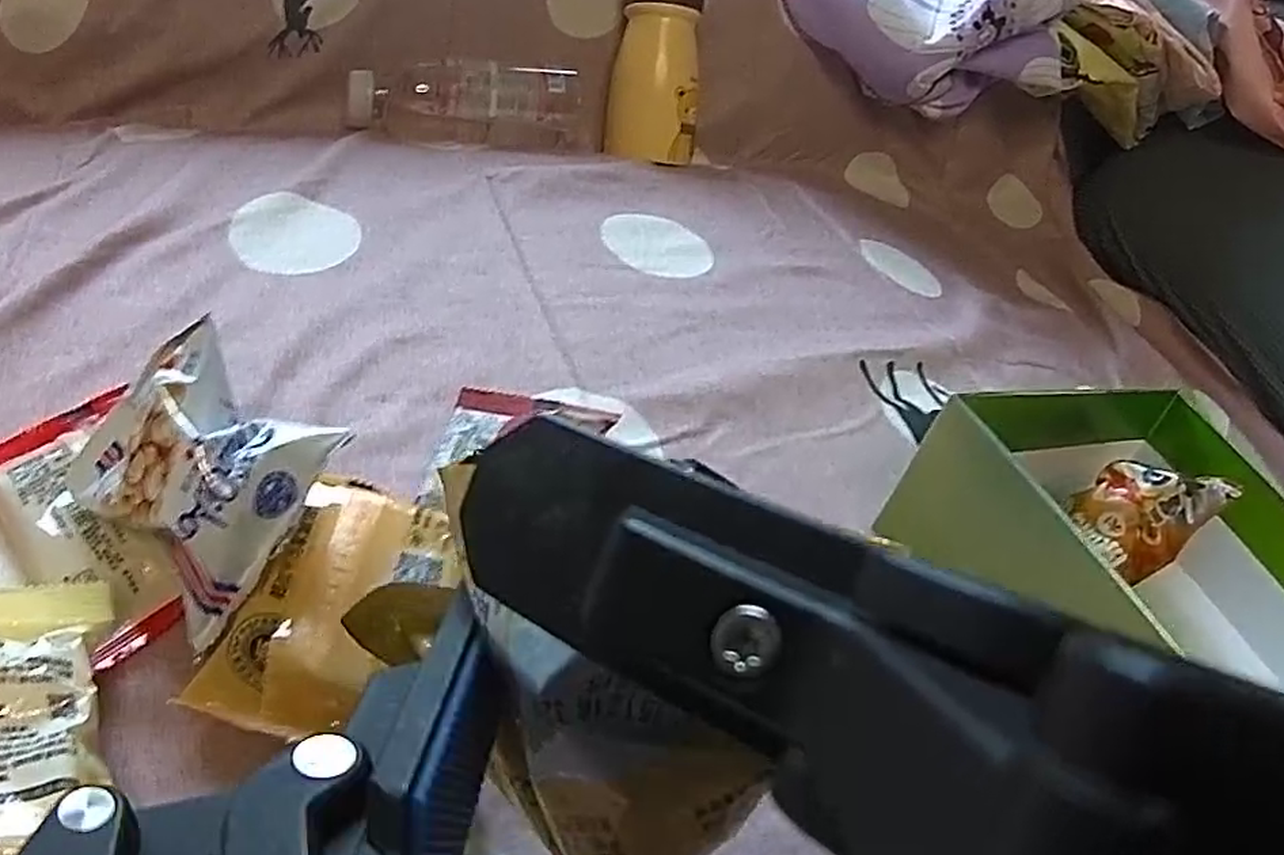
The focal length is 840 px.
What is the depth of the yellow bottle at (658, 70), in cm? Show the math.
Physical size ≈ 6.4 cm
Edges: (612, 66), (697, 74)
Size in the image = √((697 − 612)² + (74 − 66)²) = 85 px
Depth = focal length × physical size ÷ size in the image = 840 × 6.4 ÷ 85 = 63.2 cm
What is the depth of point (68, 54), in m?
0.41
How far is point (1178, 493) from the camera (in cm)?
32.2
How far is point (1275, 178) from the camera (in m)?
0.72
